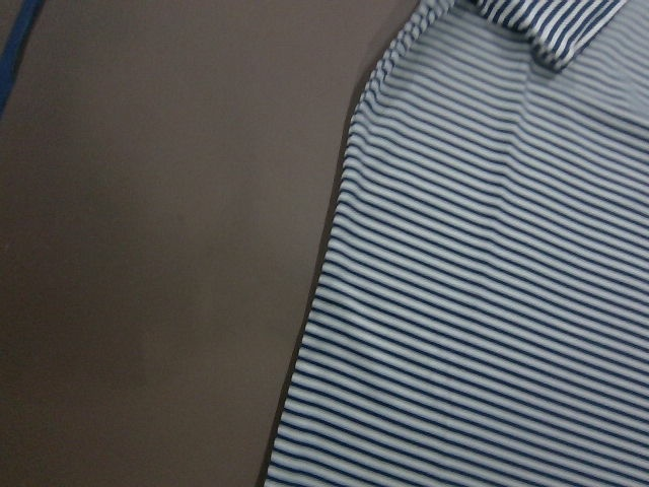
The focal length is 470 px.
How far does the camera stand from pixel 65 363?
0.733 ft

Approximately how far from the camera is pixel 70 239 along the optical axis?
0.759ft

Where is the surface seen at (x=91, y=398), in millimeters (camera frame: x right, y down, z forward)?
(-111, 72, 223)

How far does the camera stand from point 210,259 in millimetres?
242

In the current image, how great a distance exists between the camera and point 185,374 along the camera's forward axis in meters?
0.232

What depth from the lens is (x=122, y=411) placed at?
0.225 m

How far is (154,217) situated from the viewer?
0.239m

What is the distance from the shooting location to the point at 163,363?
0.757 ft

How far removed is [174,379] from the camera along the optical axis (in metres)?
0.231

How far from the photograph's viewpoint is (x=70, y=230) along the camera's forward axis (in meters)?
0.232
